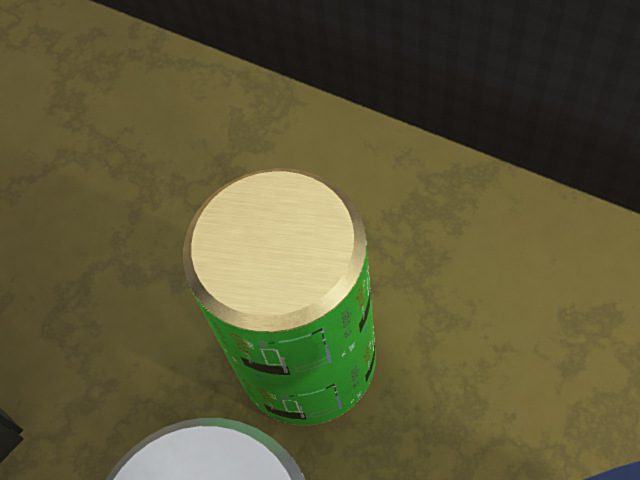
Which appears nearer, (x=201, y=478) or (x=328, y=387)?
(x=201, y=478)

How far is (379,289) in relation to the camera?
0.410m

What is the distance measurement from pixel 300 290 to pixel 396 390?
12.6 cm

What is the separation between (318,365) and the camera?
0.312 meters

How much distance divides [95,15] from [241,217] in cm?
28.6

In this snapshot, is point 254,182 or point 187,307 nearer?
point 254,182

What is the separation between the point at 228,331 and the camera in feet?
0.943

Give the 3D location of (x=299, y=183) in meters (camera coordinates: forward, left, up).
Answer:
(0.299, 0.007, 0.021)

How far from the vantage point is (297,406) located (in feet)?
1.147

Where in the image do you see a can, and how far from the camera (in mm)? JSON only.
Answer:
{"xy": [286, 291], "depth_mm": 278}

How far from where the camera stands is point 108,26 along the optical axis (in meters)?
0.513

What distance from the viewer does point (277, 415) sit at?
0.369m

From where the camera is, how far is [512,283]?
40.5cm

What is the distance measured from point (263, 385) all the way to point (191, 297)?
9.9cm

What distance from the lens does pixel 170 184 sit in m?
0.451

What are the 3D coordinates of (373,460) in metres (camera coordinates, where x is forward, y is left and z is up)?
(0.369, -0.024, -0.100)

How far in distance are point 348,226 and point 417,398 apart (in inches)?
5.00
